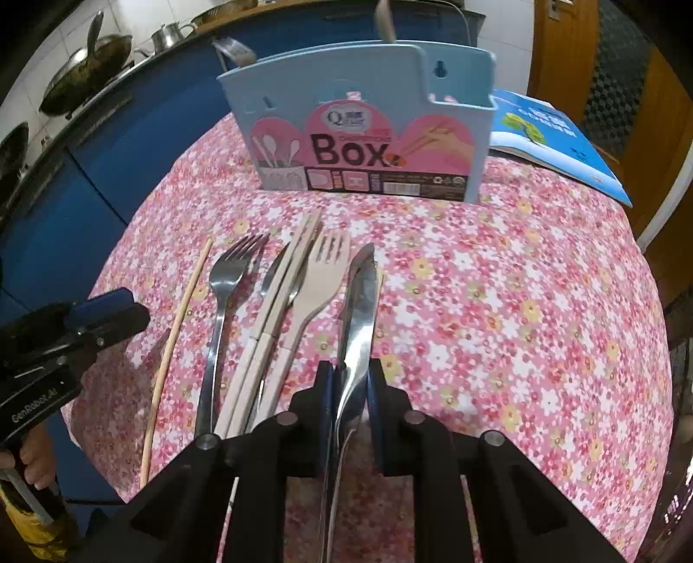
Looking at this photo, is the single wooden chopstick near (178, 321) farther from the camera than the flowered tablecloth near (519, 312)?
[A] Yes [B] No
A
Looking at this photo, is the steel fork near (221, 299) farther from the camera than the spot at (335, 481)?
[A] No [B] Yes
B
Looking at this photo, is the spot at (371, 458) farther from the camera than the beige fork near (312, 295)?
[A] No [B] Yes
A
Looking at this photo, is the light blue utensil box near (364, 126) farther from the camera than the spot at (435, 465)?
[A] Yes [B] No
A
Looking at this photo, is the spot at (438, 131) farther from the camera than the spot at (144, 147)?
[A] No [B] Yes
A
